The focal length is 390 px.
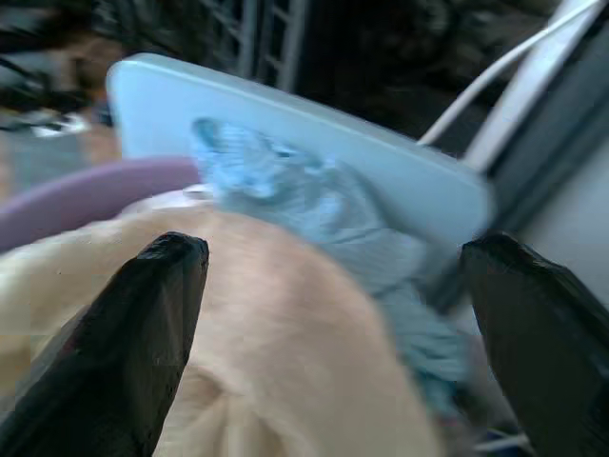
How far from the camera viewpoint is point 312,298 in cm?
19.3

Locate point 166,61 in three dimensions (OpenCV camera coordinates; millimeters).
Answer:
(-127, -148, 353)

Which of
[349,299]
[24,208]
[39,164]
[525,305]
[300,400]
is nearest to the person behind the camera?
[525,305]

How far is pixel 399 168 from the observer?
1.077ft

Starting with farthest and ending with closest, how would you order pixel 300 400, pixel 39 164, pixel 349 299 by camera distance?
1. pixel 39 164
2. pixel 349 299
3. pixel 300 400

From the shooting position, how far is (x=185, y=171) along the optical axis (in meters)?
0.342

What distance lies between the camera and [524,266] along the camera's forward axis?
0.259ft

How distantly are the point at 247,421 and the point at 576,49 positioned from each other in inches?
28.58

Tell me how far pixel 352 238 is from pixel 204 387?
158 mm

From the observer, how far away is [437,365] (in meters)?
0.228

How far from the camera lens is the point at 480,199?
1.069ft

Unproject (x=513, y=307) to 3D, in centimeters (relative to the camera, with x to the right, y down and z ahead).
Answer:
(4.3, 1.8, 8.1)

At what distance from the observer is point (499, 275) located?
0.281 ft

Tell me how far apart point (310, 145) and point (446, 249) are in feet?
0.510

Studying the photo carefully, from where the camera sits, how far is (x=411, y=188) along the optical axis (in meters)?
0.334

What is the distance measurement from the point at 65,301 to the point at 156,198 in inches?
6.32

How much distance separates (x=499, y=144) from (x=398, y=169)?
51.0cm

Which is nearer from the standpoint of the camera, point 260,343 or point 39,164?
point 260,343

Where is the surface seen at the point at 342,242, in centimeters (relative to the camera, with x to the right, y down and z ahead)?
(2.6, 1.3, 27.3)

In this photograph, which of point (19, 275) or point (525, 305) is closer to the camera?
point (525, 305)

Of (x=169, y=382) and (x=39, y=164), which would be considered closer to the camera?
(x=169, y=382)

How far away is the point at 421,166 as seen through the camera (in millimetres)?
324

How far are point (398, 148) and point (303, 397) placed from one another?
0.232 m
